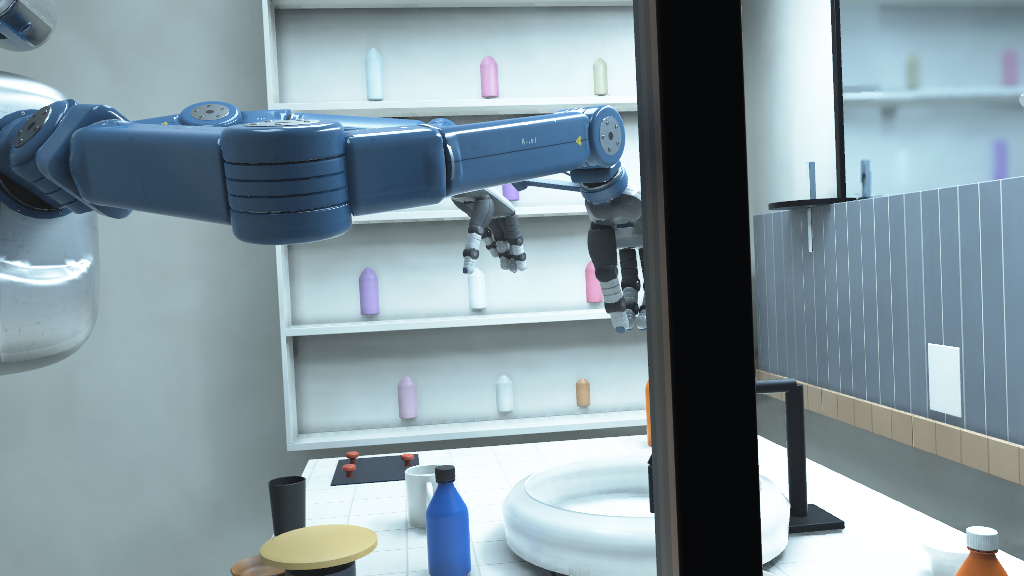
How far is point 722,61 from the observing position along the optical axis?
1.127 ft

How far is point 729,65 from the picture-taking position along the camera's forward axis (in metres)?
0.34

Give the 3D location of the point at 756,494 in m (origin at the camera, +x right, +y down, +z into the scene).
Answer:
(0.101, 0.085, 0.350)

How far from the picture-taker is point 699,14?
13.46 inches

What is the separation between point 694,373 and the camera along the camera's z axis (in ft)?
1.13

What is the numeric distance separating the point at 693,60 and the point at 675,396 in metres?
0.14

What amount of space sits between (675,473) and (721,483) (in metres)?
0.02

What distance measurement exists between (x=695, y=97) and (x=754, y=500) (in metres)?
0.17

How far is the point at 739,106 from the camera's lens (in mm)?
345

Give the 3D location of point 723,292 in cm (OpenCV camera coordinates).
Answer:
(8.6, 0.2, 34.6)

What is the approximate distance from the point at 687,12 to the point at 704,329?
12.8cm

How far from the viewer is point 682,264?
344 mm

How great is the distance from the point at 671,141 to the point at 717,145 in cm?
1.9

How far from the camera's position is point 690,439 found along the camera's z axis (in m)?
0.35

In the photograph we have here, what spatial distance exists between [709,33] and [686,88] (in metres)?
0.02

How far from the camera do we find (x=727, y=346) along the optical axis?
34.7 cm

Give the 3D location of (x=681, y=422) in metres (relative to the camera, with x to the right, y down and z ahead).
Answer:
(0.069, 0.055, 0.345)

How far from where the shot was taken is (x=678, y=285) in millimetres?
344
